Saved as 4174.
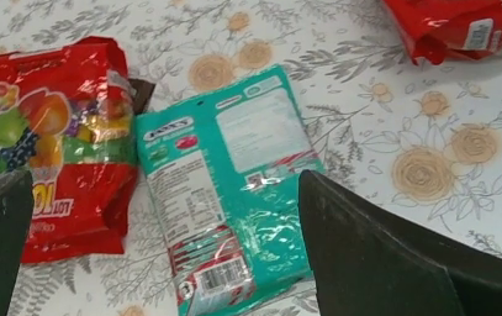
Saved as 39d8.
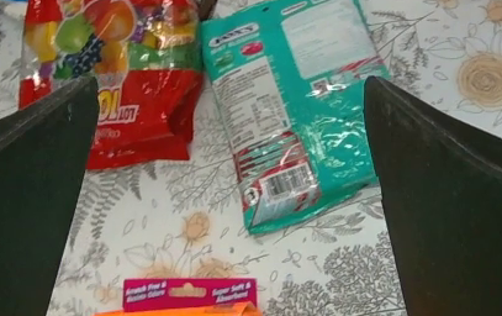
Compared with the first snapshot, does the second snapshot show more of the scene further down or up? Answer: down
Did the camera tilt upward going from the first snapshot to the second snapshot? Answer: no
